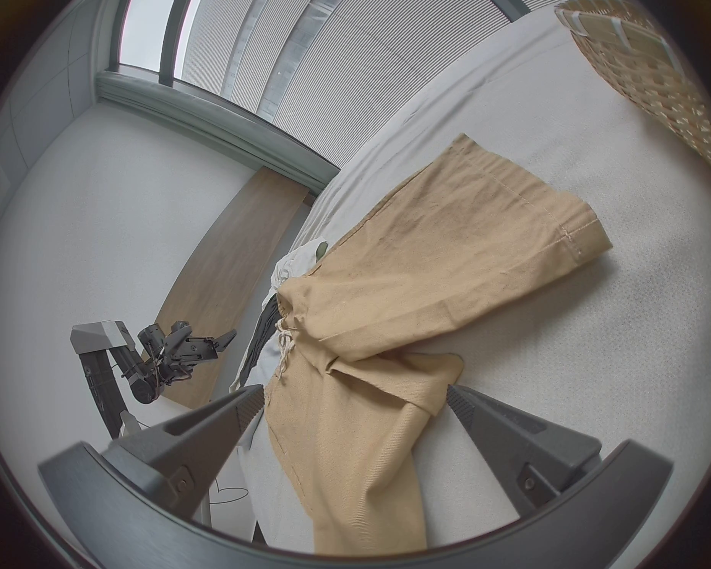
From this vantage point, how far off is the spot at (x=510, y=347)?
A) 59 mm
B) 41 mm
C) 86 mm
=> C
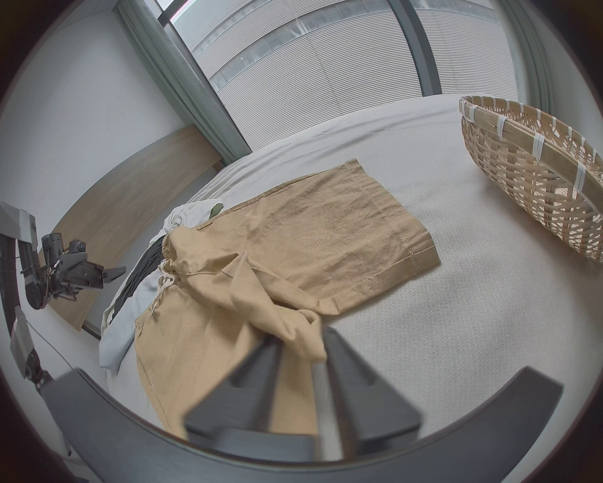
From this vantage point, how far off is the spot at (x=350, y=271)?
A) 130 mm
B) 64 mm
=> A
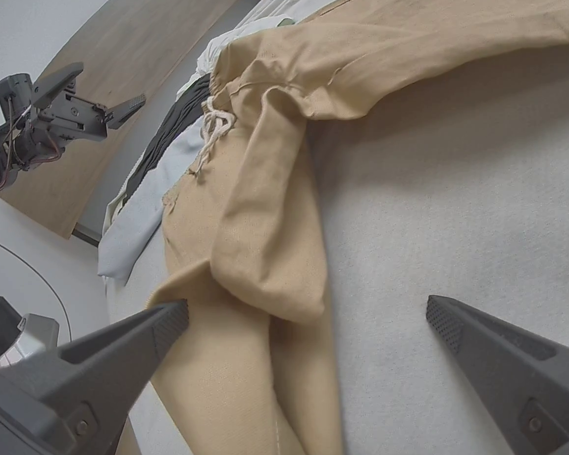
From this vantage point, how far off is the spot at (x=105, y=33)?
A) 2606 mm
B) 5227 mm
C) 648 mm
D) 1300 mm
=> C
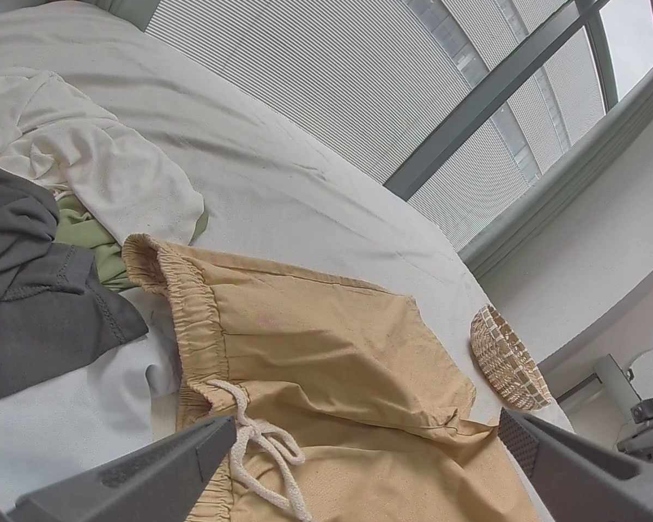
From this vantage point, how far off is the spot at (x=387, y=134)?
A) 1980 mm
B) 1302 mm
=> B
